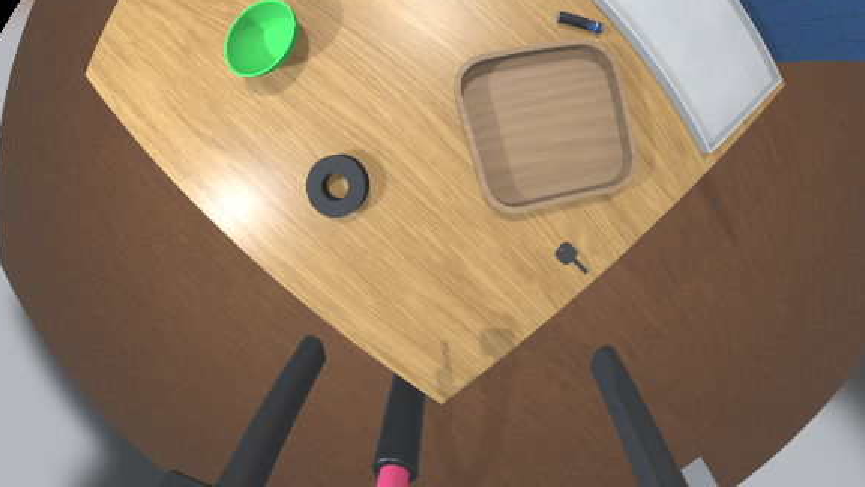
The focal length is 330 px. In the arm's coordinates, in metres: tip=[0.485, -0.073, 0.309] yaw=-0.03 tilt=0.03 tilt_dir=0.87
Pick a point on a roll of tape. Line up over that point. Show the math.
Roll of tape: pixel (322, 190)
Spot straight below the gripper: (459, 197)
Offset right in the image ≈ -0.152 m
Offset up in the image ≈ 0.012 m
Image right, in the arm's axes = (cos(yaw), sin(yaw)) = (cos(-0.03), sin(-0.03)) = (1.000, -0.030)
Image up, in the arm's axes = (-sin(yaw), cos(yaw)) = (0.030, 1.000)
Move = offset right × image right + offset up × image up = -0.152 × (1.000, -0.030) + 0.012 × (0.030, 1.000) = (-0.152, 0.017) m
Goal = tip + move = (0.485, -0.073) + (-0.152, 0.017) = (0.333, -0.056) m
Distance to move = √((-0.152)² + 0.017²) = 0.153 m
Lined up to begin with (within 0.02 m)? 0.153 ≥ 0.02, so no
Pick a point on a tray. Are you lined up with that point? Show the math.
Tray: pixel (545, 124)
Spot straight below the gripper: (459, 197)
Offset right in the image ≈ 0.090 m
Offset up in the image ≈ 0.089 m
Image right, in the arm's axes = (cos(yaw), sin(yaw)) = (cos(-0.03), sin(-0.03)) = (1.000, -0.030)
Image up, in the arm's axes = (-sin(yaw), cos(yaw)) = (0.030, 1.000)
Move = offset right × image right + offset up × image up = 0.090 × (1.000, -0.030) + 0.089 × (0.030, 1.000) = (0.093, 0.086) m
Goal = tip + move = (0.485, -0.073) + (0.093, 0.086) = (0.578, 0.013) m
Distance to move = √(0.093² + 0.086²) = 0.127 m
Lined up (within 0.02 m)? 0.127 ≥ 0.02, so no
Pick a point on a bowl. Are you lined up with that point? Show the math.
Bowl: pixel (262, 38)
Spot straight below the gripper: (459, 197)
Offset right in the image ≈ -0.239 m
Offset up in the image ≈ 0.209 m
Image right, in the arm's axes = (cos(yaw), sin(yaw)) = (cos(-0.03), sin(-0.03)) = (1.000, -0.030)
Image up, in the arm's axes = (-sin(yaw), cos(yaw)) = (0.030, 1.000)
Move = offset right × image right + offset up × image up = -0.239 × (1.000, -0.030) + 0.209 × (0.030, 1.000) = (-0.233, 0.216) m
Goal = tip + move = (0.485, -0.073) + (-0.233, 0.216) = (0.252, 0.143) m
Distance to move = √((-0.233)² + 0.216²) = 0.318 m
Lined up (within 0.02 m)? 0.318 ≥ 0.02, so no
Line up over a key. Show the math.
Key: pixel (568, 256)
Spot straight below the gripper: (459, 197)
Offset right in the image ≈ 0.134 m
Offset up in the image ≈ -0.062 m
Image right, in the arm's axes = (cos(yaw), sin(yaw)) = (cos(-0.03), sin(-0.03)) = (1.000, -0.030)
Image up, in the arm's axes = (-sin(yaw), cos(yaw)) = (0.030, 1.000)
Move = offset right × image right + offset up × image up = 0.134 × (1.000, -0.030) + (-0.062) × (0.030, 1.000) = (0.132, -0.066) m
Goal = tip + move = (0.485, -0.073) + (0.132, -0.066) = (0.617, -0.139) m
Distance to move = √(0.132² + (-0.066)²) = 0.148 m
Lined up to begin with (within 0.02 m)? 0.148 ≥ 0.02, so no
